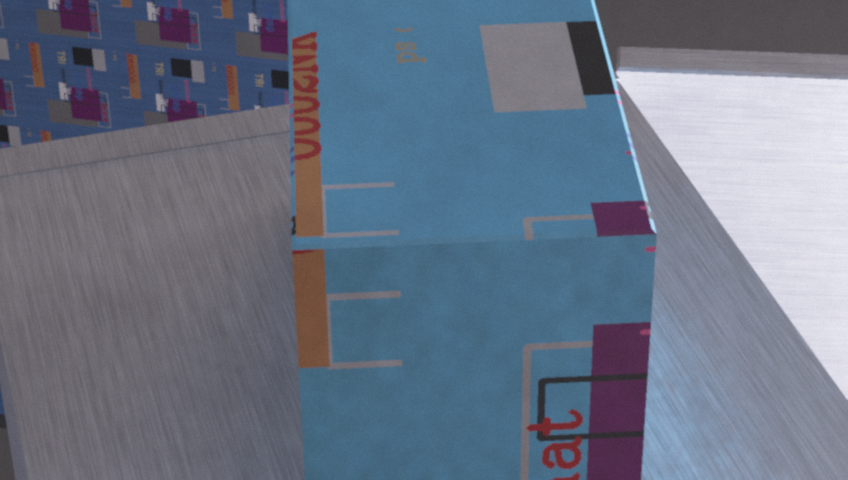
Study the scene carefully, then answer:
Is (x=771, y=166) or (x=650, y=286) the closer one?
(x=650, y=286)

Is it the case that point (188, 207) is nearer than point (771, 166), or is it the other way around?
point (188, 207)

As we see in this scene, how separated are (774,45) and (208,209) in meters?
1.353

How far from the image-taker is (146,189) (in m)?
0.572

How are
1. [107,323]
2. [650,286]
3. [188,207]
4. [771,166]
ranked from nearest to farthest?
[650,286]
[107,323]
[188,207]
[771,166]

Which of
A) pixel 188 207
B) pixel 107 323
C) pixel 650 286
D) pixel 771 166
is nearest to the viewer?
pixel 650 286

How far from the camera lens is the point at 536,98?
16.49 inches

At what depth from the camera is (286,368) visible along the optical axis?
1.664ft

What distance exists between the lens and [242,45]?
103.2cm

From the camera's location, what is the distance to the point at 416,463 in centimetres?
40.8

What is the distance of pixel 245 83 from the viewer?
1.044m

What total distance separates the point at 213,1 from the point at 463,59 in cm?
60.5

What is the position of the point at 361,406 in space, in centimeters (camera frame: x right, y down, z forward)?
(-1.2, 3.1, 39.9)

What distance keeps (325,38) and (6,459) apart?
102.1 cm

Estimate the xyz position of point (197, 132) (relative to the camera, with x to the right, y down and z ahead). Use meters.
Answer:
(-0.064, -0.030, 0.595)

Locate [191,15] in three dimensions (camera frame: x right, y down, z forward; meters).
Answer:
(-0.113, -0.109, 1.029)

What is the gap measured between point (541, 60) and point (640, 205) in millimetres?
56

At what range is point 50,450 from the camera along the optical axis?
48.3cm

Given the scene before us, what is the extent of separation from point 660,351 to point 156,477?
0.125 m

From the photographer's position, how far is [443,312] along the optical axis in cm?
38.8

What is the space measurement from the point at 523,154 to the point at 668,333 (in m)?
0.128

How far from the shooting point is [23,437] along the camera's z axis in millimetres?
487
